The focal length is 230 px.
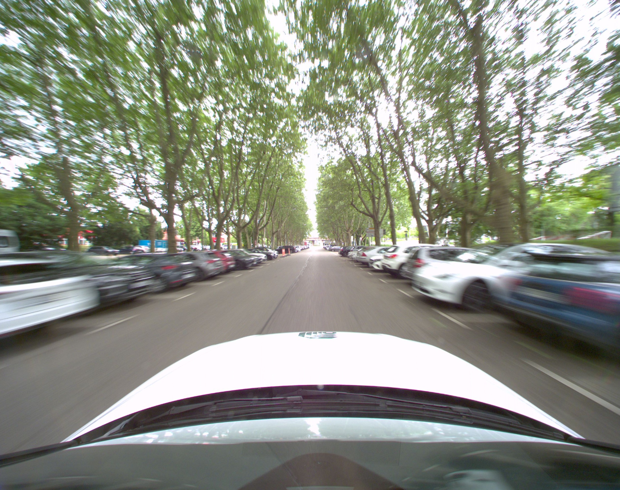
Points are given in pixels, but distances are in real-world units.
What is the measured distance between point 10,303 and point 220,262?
8311mm

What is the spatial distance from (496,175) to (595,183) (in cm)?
2106

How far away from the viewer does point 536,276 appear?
12.4 feet

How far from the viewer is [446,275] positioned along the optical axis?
5.57m

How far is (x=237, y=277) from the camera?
38.4 ft

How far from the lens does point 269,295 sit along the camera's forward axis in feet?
22.8

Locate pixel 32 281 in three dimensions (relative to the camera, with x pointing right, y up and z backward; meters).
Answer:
(-4.48, -0.59, -3.68)

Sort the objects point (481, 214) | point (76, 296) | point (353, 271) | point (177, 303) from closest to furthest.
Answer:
point (76, 296)
point (177, 303)
point (481, 214)
point (353, 271)

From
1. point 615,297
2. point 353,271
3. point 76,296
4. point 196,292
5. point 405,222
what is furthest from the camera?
point 405,222

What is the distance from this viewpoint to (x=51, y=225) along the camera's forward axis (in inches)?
1210

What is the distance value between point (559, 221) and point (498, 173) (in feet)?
104

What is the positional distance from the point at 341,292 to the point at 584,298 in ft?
16.4

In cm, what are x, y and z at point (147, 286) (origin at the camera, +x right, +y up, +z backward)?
(-473, -118, -657)

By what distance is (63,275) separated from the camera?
420cm

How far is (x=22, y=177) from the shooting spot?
1577 cm

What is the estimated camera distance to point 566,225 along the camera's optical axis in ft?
115

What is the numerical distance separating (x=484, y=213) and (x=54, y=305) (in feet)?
46.4

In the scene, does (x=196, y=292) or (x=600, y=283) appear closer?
(x=600, y=283)

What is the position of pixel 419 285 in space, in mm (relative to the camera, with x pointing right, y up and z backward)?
(2981, -1177, -6589)

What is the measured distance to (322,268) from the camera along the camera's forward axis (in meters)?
15.2

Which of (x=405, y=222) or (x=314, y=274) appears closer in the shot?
(x=314, y=274)

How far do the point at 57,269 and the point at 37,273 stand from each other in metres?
0.23

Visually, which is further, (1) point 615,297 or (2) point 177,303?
(2) point 177,303
